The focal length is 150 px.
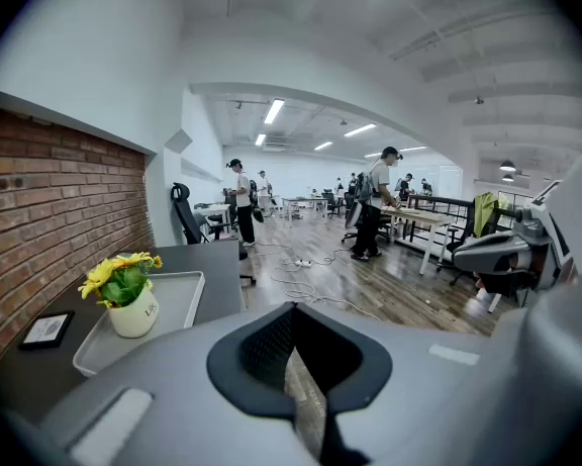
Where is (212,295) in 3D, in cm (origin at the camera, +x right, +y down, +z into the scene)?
(-23.3, 18.7, 40.5)

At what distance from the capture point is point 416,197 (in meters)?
2.291

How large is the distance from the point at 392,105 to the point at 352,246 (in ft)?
7.996

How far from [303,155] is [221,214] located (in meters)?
3.988

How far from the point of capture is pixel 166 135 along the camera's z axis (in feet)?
2.952

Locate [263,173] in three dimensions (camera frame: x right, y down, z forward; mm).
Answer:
(-923, -1981, 4798)

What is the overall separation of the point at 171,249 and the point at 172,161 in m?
0.954

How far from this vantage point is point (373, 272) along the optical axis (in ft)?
5.816

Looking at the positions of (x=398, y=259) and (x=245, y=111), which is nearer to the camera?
(x=398, y=259)

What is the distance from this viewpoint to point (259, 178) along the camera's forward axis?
16.630ft

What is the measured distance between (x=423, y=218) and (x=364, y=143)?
188.59 inches

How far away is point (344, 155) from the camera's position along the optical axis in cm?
517.7

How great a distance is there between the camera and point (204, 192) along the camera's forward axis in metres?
2.886

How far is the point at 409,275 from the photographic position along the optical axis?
5.315 ft

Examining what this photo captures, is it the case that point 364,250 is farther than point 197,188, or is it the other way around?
point 197,188

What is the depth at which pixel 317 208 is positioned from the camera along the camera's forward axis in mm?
5220

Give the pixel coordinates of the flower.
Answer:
[127, 289]
